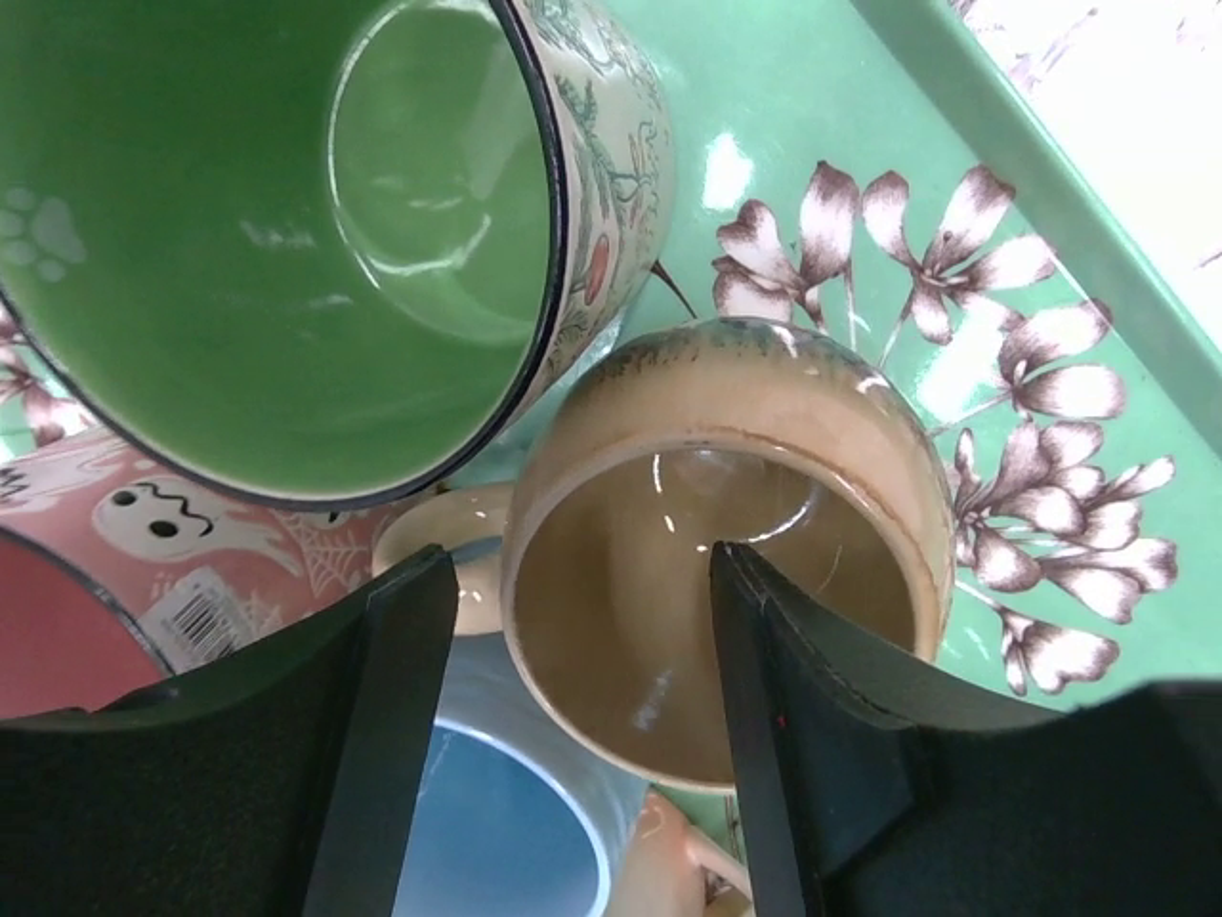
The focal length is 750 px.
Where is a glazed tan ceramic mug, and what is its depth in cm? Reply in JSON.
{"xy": [802, 440], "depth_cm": 12.8}
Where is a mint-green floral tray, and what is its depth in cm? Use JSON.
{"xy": [764, 98], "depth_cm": 18.7}
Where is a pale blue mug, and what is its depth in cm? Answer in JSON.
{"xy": [499, 824], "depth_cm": 24.6}
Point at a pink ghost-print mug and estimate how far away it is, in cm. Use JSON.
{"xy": [134, 537], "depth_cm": 14.5}
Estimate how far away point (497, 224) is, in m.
0.210
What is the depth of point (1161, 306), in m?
0.175
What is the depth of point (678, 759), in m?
0.166
